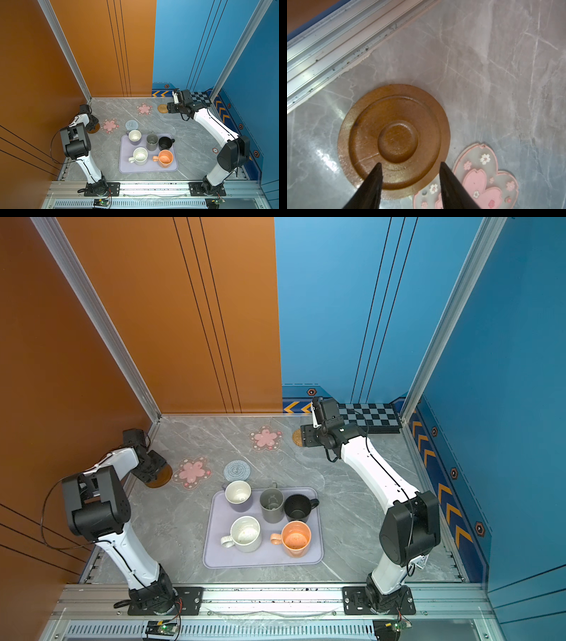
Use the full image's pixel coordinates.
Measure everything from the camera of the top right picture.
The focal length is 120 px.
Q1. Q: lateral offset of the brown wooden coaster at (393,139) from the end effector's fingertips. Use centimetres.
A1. My estimate is 1.6 cm to the left.

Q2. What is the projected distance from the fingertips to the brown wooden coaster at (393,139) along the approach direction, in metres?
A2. Around 0.029 m to go.

